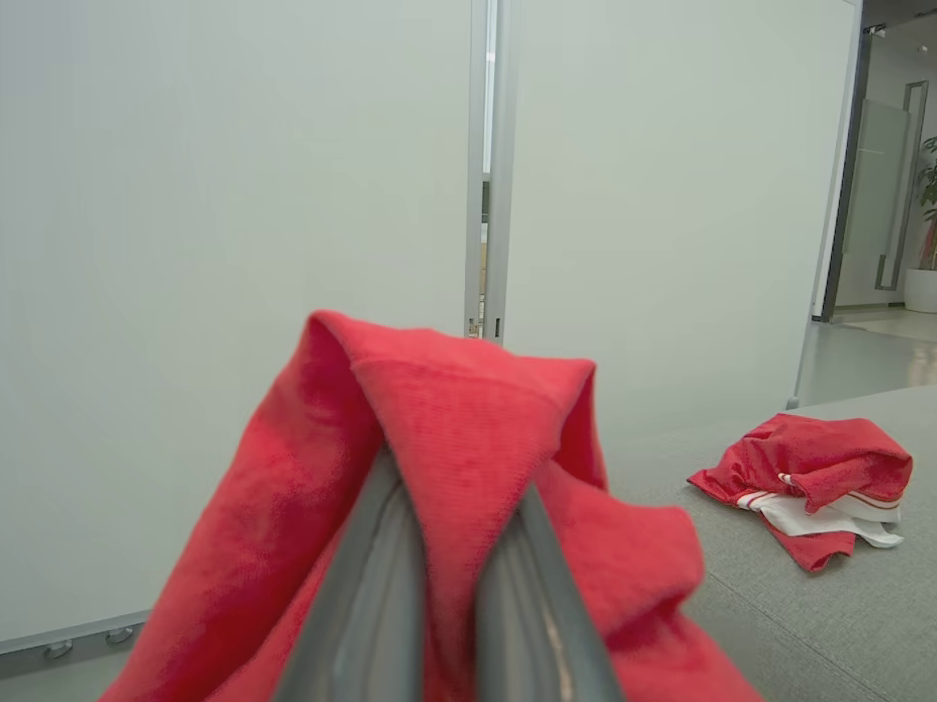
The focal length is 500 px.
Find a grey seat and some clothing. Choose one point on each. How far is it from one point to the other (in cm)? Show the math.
Grey seat: pixel (924, 634), depth: about 36.2 cm
Clothing: pixel (817, 473), depth: about 46.3 cm
Difference in the image plane: about 10.7 cm
Depth difference = 46.3 - 36.2 = 10.1 cm
Total distance = sqrt(difference in the image plane^2 + depth difference^2) = sqrt(10.7^2 + 10.1^2) = 14.7 cm
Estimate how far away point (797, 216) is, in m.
1.18
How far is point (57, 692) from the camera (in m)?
0.67
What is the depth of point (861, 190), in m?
3.82
